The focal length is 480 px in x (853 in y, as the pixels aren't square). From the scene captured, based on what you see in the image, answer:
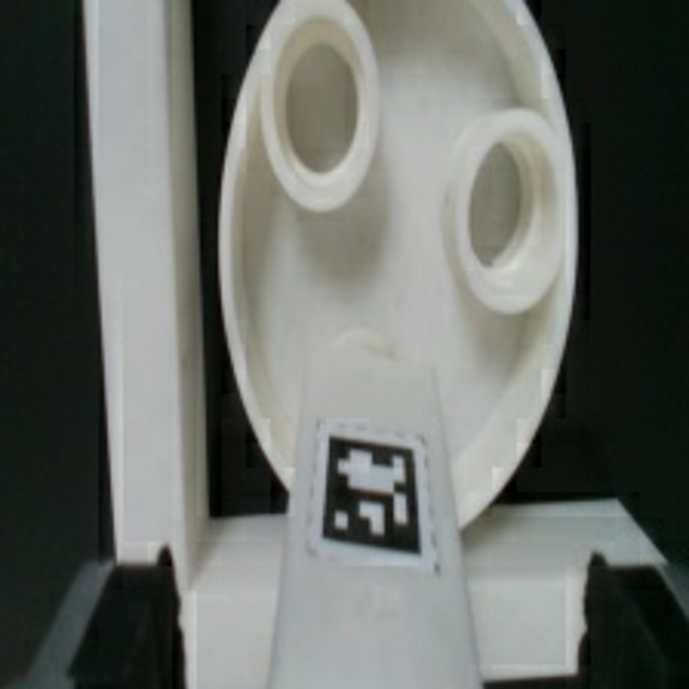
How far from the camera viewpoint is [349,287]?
0.161 metres

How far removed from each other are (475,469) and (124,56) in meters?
0.124

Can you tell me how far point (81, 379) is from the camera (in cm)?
16.7

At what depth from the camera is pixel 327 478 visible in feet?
0.365

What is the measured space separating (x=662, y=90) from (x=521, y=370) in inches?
2.94

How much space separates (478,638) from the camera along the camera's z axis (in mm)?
155

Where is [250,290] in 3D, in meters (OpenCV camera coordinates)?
(-0.032, -0.009, 0.157)

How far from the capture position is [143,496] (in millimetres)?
146

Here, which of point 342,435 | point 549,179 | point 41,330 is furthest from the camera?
point 41,330

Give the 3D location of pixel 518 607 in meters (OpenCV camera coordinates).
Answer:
(0.054, 0.048, 0.155)

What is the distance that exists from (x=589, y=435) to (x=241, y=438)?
0.417 ft

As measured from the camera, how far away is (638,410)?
18.0 cm

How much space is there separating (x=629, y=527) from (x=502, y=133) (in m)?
0.094

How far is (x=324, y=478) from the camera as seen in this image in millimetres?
111

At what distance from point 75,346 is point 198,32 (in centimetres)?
7.3

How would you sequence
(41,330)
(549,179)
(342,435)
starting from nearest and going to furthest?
(342,435), (549,179), (41,330)

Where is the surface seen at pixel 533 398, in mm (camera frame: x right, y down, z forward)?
(56, 10, 148)

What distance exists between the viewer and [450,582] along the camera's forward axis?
3.86 inches

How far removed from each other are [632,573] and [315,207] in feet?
0.303

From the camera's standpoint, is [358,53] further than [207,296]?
No

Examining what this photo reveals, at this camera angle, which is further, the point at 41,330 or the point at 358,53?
the point at 41,330

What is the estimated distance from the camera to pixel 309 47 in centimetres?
15.3

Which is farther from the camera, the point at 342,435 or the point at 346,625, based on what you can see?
the point at 342,435
